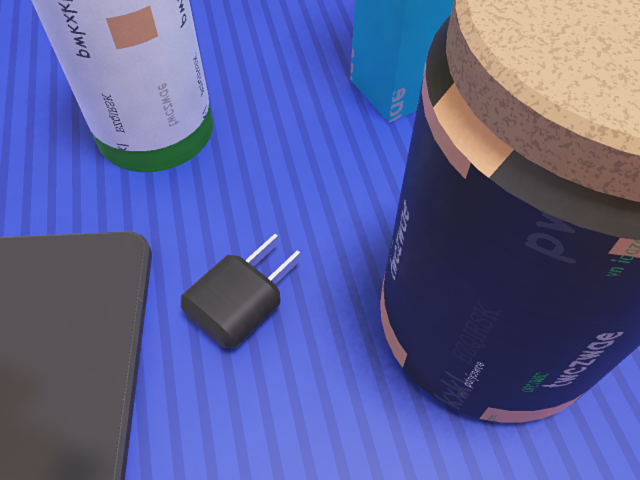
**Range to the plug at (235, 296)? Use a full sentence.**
The depth of the plug at (235, 296) is 224mm.

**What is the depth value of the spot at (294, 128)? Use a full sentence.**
Relative to the camera, the spot at (294, 128) sits at a depth of 295mm.

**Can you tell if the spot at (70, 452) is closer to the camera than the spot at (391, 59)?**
yes

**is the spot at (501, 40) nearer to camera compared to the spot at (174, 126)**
yes

